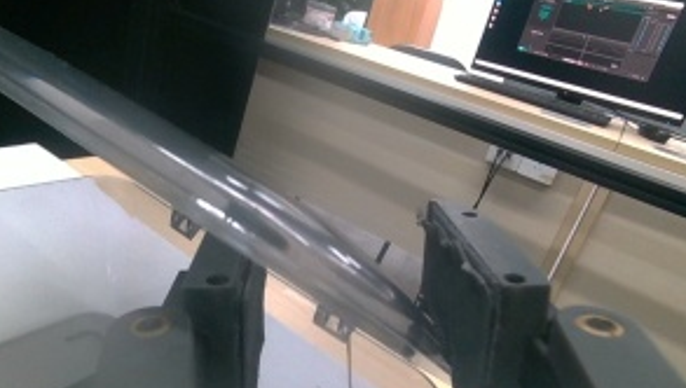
Query: How far off is pixel (396, 370) from whoever took this picture, in inches? Answer in a sentence.
Result: Pixel (396, 370) sits 8 inches from the camera.
Query: Looking at this photo, what's the depth of pixel (258, 269), in inches? Answer in a sentence.
Result: The range from the camera to pixel (258, 269) is 3 inches.
Query: Could you check which is nearer to the camera, pixel (462, 237) or pixel (305, 104)? Answer in a sentence.
Result: Between pixel (462, 237) and pixel (305, 104), the one closer to the camera is pixel (462, 237).
Query: Measure the straight-line distance from pixel (275, 85) to pixel (462, 237). Measure in inches. Answer in a sentence.
Result: The straight-line distance between pixel (275, 85) and pixel (462, 237) is 65 inches.
Query: Find the depth of pixel (24, 342). Measure in inches. Answer in a sentence.
Result: Pixel (24, 342) is at a depth of 11 inches.
Query: Pixel (275, 85) is how far from the camera, in inches? Answer in a sentence.
Result: Pixel (275, 85) is at a depth of 66 inches.
Query: More than 100 inches between the camera and pixel (605, 68)? True or false?
Result: false
Query: Between pixel (305, 104) and pixel (24, 342), what's the distance, in inches? Answer in a sentence.
Result: distance from pixel (305, 104) to pixel (24, 342) is roughly 55 inches
